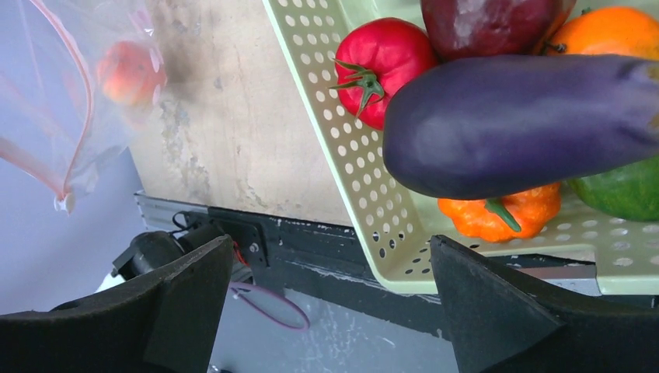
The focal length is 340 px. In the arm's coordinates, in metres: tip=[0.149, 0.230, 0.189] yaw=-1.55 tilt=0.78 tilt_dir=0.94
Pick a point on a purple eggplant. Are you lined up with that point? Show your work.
Purple eggplant: at (507, 124)
Spot straight below the gripper: (465, 161)
Error right in the picture ≈ 0.050 m
Error up in the picture ≈ 0.052 m
Picture right, in the arm's axes = (cos(yaw), sin(yaw)) = (cos(-1.55), sin(-1.55)) = (0.021, -1.000)
Picture up, in the arm's axes = (-sin(yaw), cos(yaw)) = (1.000, 0.021)
Move = error right × picture right + error up × picture up = 0.050 × (0.021, -1.000) + 0.052 × (1.000, 0.021) = (0.053, -0.049) m
Goal = tip + move = (0.149, 0.230) + (0.053, -0.049) = (0.202, 0.181) m
Length of the move = √(0.053² + (-0.049)²) = 0.072 m
Lined up (within 0.02 m)? 0.072 ≥ 0.02, so no
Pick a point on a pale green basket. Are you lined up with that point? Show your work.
Pale green basket: at (396, 217)
Spot straight below the gripper: (465, 161)
Error right in the picture ≈ -0.042 m
Error up in the picture ≈ -0.050 m
Picture right, in the arm's axes = (cos(yaw), sin(yaw)) = (cos(-1.55), sin(-1.55)) = (0.021, -1.000)
Picture up, in the arm's axes = (-sin(yaw), cos(yaw)) = (1.000, 0.021)
Move = error right × picture right + error up × picture up = -0.042 × (0.021, -1.000) + (-0.050) × (1.000, 0.021) = (-0.051, 0.041) m
Goal = tip + move = (0.149, 0.230) + (-0.051, 0.041) = (0.098, 0.271) m
Length of the move = √((-0.051)² + 0.041²) = 0.065 m
Lined up (within 0.02 m)? 0.065 ≥ 0.02, so no
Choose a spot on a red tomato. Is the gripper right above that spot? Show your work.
Red tomato: at (385, 54)
Spot straight below the gripper: (465, 161)
Error right in the picture ≈ -0.038 m
Error up in the picture ≈ 0.082 m
Picture right, in the arm's axes = (cos(yaw), sin(yaw)) = (cos(-1.55), sin(-1.55)) = (0.021, -1.000)
Picture up, in the arm's axes = (-sin(yaw), cos(yaw)) = (1.000, 0.021)
Move = error right × picture right + error up × picture up = -0.038 × (0.021, -1.000) + 0.082 × (1.000, 0.021) = (0.081, 0.040) m
Goal = tip + move = (0.149, 0.230) + (0.081, 0.040) = (0.230, 0.270) m
Length of the move = √(0.081² + 0.040²) = 0.090 m
Lined up (within 0.02 m)? 0.090 ≥ 0.02, so no
